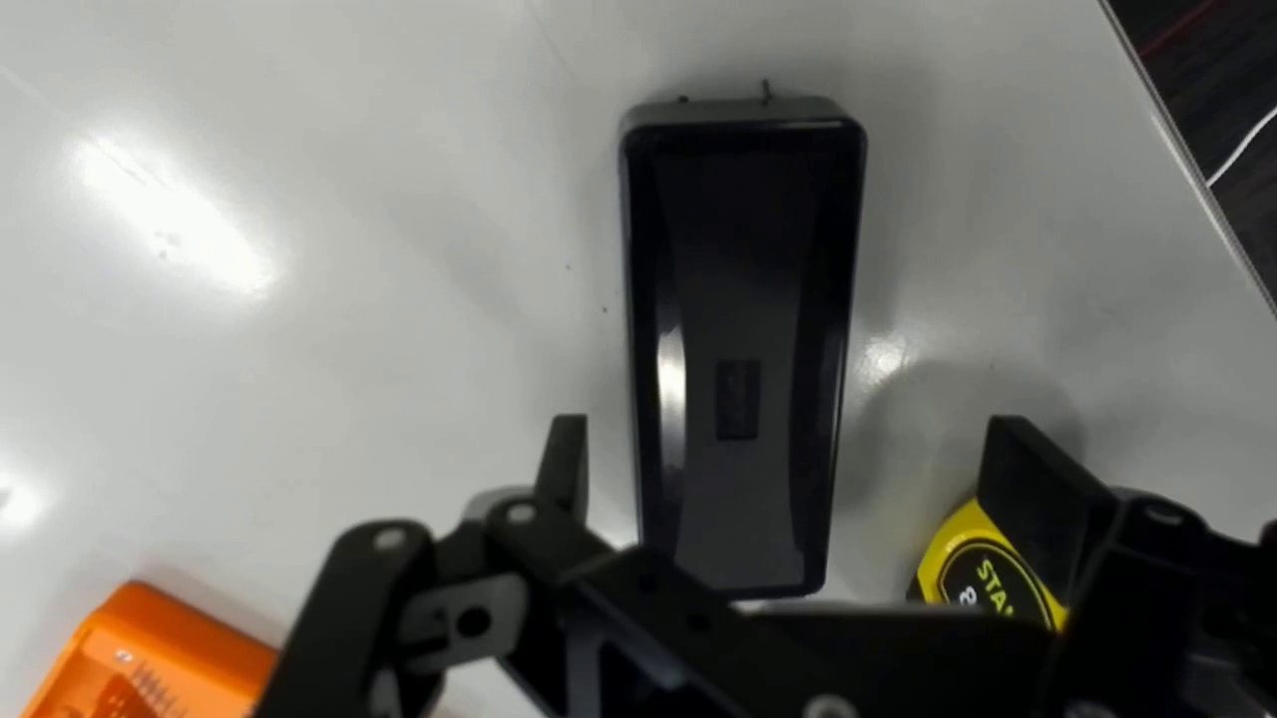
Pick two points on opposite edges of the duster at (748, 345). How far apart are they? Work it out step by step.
Actual span ≈ 4.8 cm
Opposite edges: (630, 345), (847, 345)
Span in pixels = 847 - 630 = 217 px
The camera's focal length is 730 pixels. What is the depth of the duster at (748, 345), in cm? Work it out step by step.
Depth = focal length * actual span / span in pixels = 730 * 4.8 / 217 = 16.1 cm
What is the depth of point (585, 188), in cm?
16.9
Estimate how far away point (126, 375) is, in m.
0.191
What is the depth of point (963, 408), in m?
0.197
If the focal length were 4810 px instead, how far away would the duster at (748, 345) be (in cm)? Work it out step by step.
Depth = focal length * actual span / span in pixels = 4810 * 4.8 / 217 = 106.4 cm
